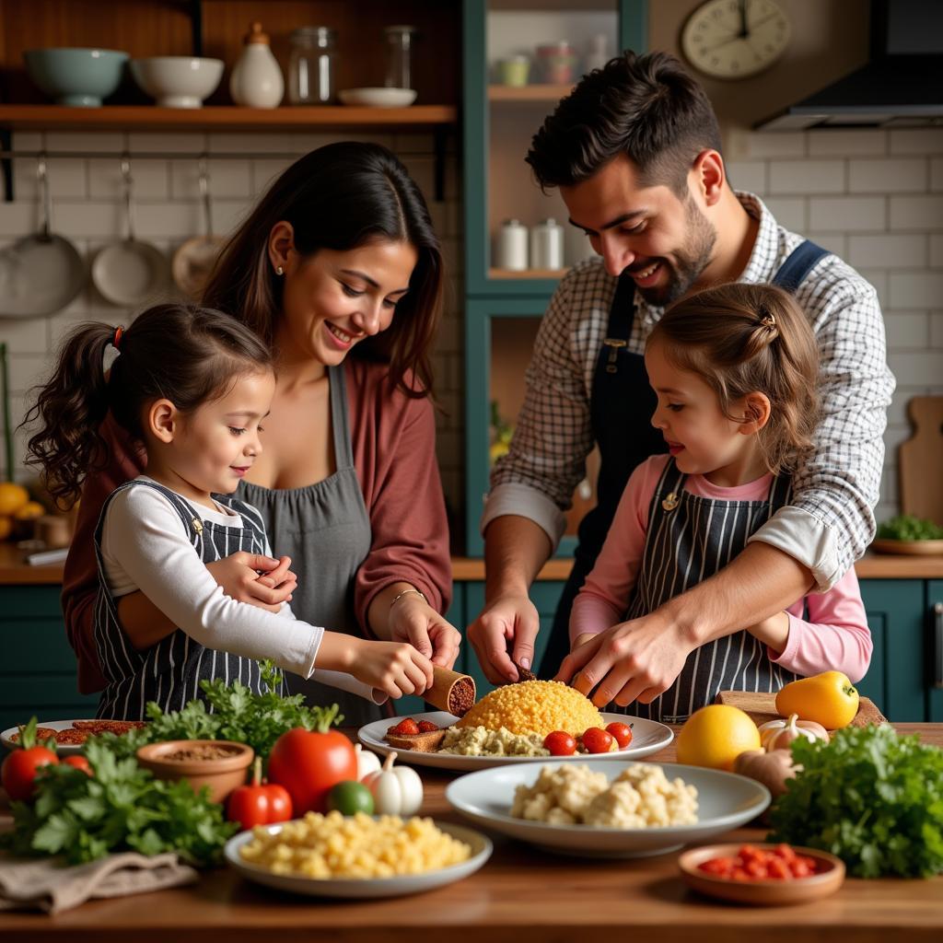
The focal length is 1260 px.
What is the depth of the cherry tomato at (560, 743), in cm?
154.6
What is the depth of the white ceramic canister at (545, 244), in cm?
375.8
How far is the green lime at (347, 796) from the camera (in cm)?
125.2
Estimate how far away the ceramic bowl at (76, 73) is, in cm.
379.5
